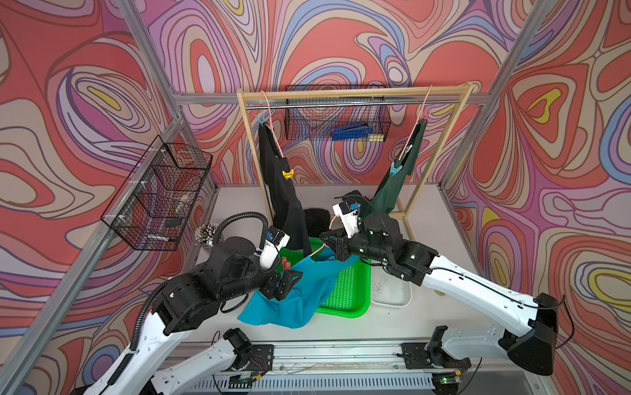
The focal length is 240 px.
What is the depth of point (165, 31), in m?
0.756
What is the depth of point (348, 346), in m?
0.782
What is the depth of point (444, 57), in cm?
82.5
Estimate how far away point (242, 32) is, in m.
0.777
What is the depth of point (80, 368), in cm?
56.5
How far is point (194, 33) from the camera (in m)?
0.764
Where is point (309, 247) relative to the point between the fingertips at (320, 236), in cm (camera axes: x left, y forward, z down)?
3.2, 6.6, 3.9
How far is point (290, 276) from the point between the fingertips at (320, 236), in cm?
19.2
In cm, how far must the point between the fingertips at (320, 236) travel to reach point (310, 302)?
23.7
